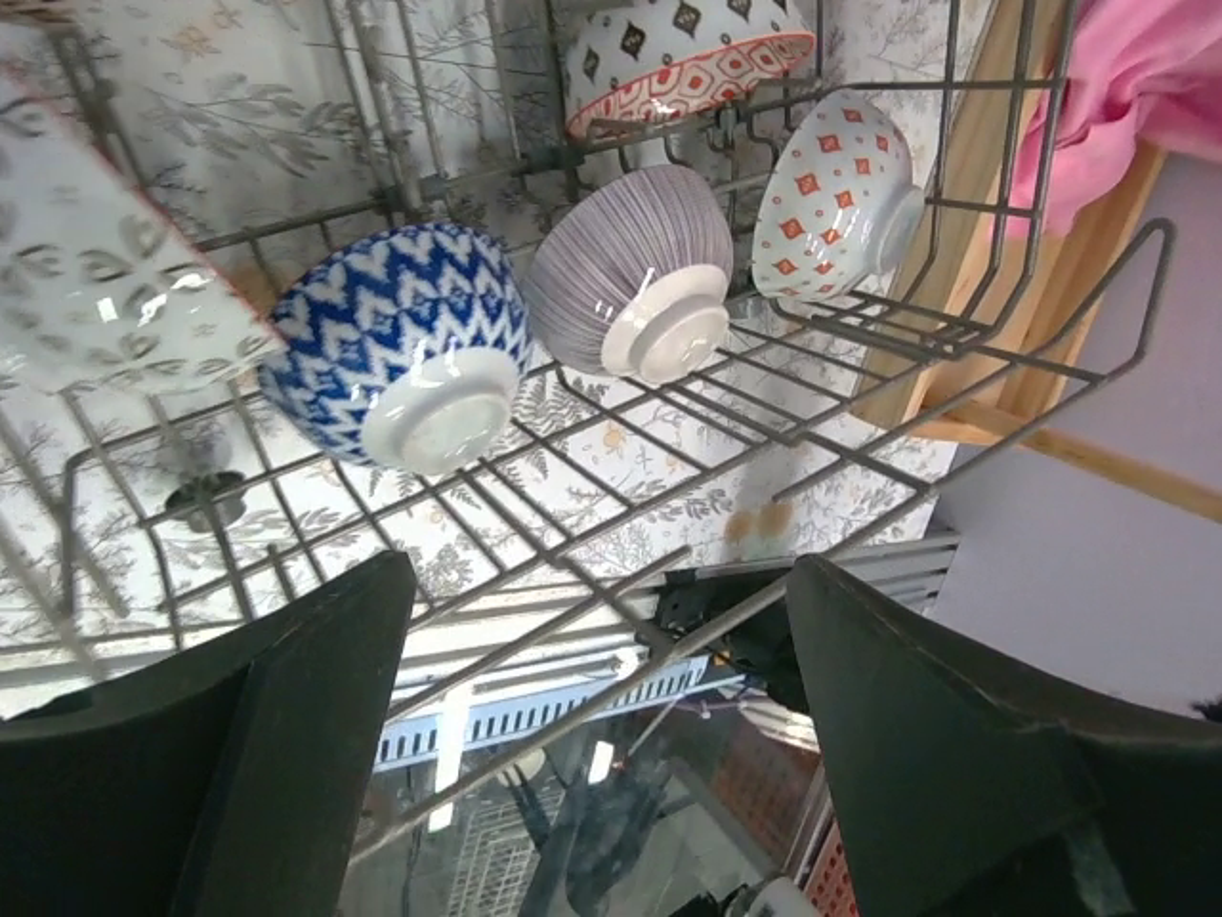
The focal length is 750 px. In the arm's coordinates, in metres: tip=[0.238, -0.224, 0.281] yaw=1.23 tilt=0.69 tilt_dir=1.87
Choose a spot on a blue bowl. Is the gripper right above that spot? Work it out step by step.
Blue bowl: pixel (392, 354)
Going straight down, the gripper lands at: (352, 349)
Error right in the picture ≈ 0.013 m
Error up in the picture ≈ -0.003 m
Picture right, in the arm's axes = (cos(yaw), sin(yaw)) = (cos(1.23), sin(1.23)) = (0.334, 0.942)
Picture up, in the arm's axes = (-sin(yaw), cos(yaw)) = (-0.942, 0.334)
Move = error right × picture right + error up × picture up = 0.013 × (0.334, 0.942) + (-0.003) × (-0.942, 0.334) = (0.007, 0.011) m
Target = tip + move = (0.238, -0.224) + (0.007, 0.011) = (0.245, -0.213) m
Distance to move = √(0.007² + 0.011²) = 0.013 m
Lined up (within 0.02 m)? 0.013 < 0.02, so yes
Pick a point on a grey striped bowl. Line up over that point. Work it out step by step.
Grey striped bowl: pixel (640, 268)
Going straight down, the gripper lands at: (352, 349)
Error right in the picture ≈ 0.124 m
Error up in the picture ≈ 0.012 m
Picture right, in the arm's axes = (cos(yaw), sin(yaw)) = (cos(1.23), sin(1.23)) = (0.334, 0.942)
Picture up, in the arm's axes = (-sin(yaw), cos(yaw)) = (-0.942, 0.334)
Move = error right × picture right + error up × picture up = 0.124 × (0.334, 0.942) + 0.012 × (-0.942, 0.334) = (0.030, 0.121) m
Target = tip + move = (0.238, -0.224) + (0.030, 0.121) = (0.268, -0.103) m
Distance to move = √(0.030² + 0.121²) = 0.125 m
Lined up before the move (within 0.02 m)? 0.125 ≥ 0.02, so no
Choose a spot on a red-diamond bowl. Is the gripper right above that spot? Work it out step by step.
Red-diamond bowl: pixel (835, 191)
Going straight down, the gripper lands at: (352, 349)
Error right in the picture ≈ 0.249 m
Error up in the picture ≈ 0.034 m
Picture right, in the arm's axes = (cos(yaw), sin(yaw)) = (cos(1.23), sin(1.23)) = (0.334, 0.942)
Picture up, in the arm's axes = (-sin(yaw), cos(yaw)) = (-0.942, 0.334)
Move = error right × picture right + error up × picture up = 0.249 × (0.334, 0.942) + 0.034 × (-0.942, 0.334) = (0.051, 0.246) m
Target = tip + move = (0.238, -0.224) + (0.051, 0.246) = (0.289, 0.022) m
Distance to move = √(0.051² + 0.246²) = 0.251 m
Lined up (within 0.02 m)? 0.251 ≥ 0.02, so no
